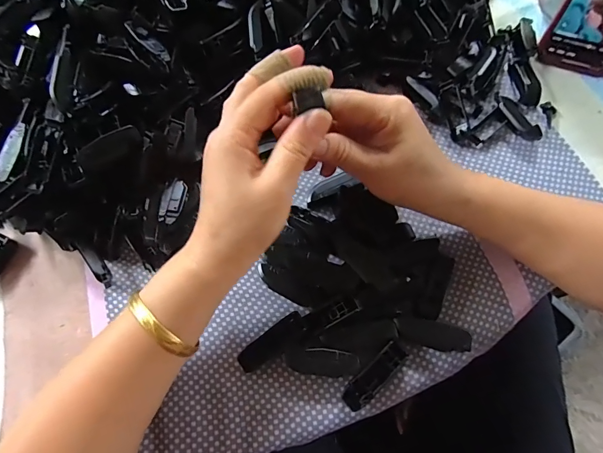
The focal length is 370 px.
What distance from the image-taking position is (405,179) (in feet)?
0.803

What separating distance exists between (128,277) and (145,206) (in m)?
0.063

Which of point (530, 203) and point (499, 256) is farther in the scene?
point (499, 256)

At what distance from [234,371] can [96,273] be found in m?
0.137

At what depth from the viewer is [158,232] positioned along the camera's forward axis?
0.921 feet

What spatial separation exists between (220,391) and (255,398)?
26mm

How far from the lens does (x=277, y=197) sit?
204mm

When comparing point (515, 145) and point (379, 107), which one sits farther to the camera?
point (515, 145)

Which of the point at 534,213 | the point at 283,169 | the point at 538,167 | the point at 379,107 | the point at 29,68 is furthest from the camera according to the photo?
the point at 538,167

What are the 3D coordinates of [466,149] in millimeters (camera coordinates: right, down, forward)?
(149, -70, 350)

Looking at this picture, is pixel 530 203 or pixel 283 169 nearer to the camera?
pixel 283 169

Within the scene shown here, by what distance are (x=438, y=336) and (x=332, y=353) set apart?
80mm

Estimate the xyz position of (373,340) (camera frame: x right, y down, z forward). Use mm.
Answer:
(52, 82, 274)

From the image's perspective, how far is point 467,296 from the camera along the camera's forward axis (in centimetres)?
30.1

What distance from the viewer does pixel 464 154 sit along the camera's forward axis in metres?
0.349

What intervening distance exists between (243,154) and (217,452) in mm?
206

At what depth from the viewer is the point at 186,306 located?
8.25 inches

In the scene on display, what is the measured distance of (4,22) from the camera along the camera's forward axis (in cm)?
28.0

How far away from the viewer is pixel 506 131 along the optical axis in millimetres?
358

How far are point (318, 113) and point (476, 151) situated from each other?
0.687ft

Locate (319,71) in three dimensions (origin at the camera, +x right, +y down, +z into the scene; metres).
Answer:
(0.010, -0.086, 0.208)

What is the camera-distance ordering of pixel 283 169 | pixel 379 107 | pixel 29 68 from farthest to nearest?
pixel 29 68
pixel 379 107
pixel 283 169

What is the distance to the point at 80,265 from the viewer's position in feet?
0.967
